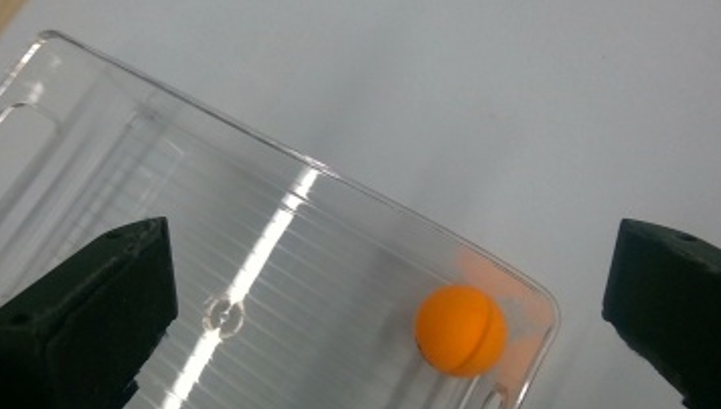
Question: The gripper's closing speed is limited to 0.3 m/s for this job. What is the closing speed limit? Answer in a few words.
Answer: 0.3 m/s

Question: Range to the orange ball at pixel (x=462, y=331)?
Answer: 18.2 cm

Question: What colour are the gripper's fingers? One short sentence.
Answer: The gripper's fingers are black.

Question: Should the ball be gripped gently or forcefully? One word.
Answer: Gently

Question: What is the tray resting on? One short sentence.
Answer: It is resting on a plain, pale grey-white surface.

